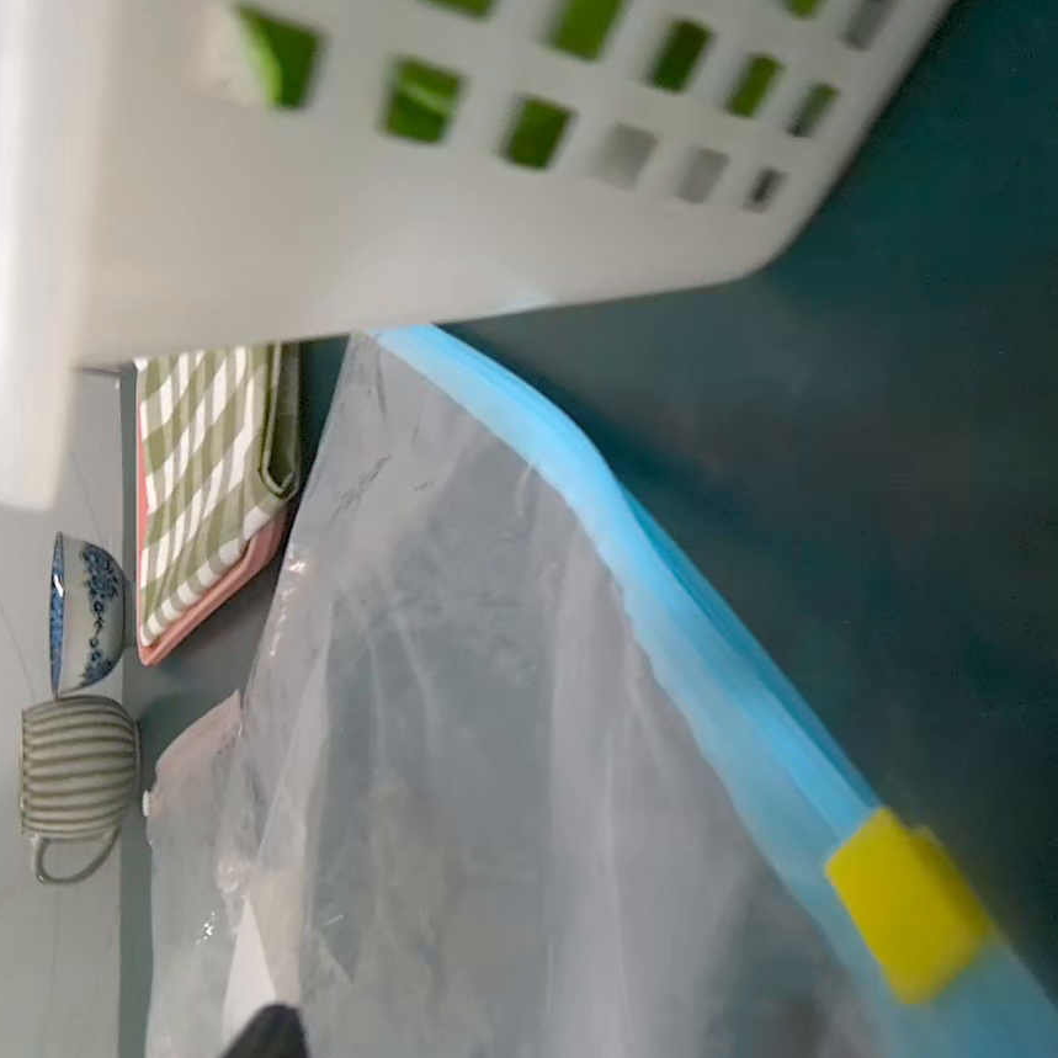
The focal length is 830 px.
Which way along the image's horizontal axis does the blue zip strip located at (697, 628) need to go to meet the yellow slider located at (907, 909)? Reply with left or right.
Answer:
right
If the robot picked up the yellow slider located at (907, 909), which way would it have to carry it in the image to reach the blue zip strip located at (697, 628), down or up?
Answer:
up
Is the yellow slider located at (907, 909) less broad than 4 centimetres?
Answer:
Yep.
